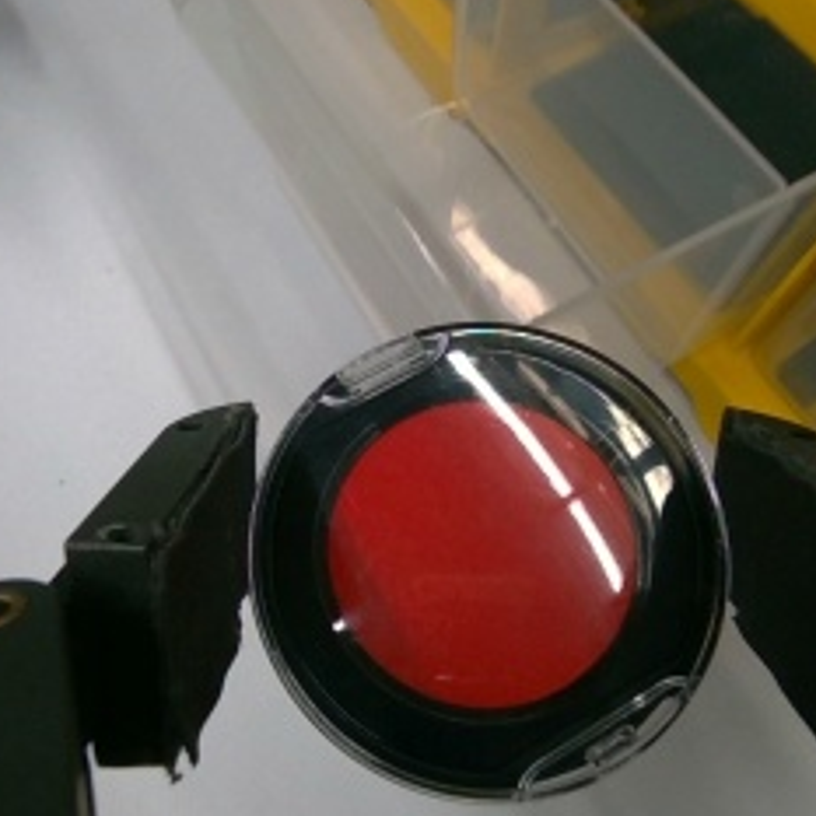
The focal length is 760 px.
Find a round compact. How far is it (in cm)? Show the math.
Location: (488, 569)
Opposite edges: (253, 562), (726, 562)
Size in pixels = 726 − 253 = 473 px
Physical size ≈ 5.1 cm
Depth = focal length × physical size / size in pixels = 760 × 5.1 / 473 = 8.2 cm
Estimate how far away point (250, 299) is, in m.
0.247
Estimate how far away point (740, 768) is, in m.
0.196
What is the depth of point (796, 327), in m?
0.199
